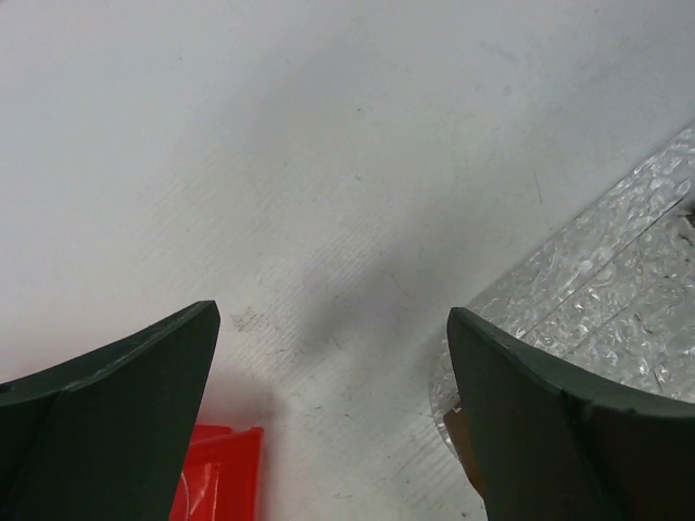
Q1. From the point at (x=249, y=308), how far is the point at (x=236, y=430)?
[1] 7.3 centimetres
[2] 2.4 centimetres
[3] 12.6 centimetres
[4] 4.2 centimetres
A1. 1

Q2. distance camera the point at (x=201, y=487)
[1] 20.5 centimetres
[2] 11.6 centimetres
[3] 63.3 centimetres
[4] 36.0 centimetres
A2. 1

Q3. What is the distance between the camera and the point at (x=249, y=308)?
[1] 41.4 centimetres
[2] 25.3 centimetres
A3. 2

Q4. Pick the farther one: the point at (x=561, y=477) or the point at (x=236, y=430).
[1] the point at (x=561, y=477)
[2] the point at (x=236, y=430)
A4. 2

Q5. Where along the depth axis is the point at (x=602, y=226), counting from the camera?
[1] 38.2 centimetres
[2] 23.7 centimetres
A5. 2

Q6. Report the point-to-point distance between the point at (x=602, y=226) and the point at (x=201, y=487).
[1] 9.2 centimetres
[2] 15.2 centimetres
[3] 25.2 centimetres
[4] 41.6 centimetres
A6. 3

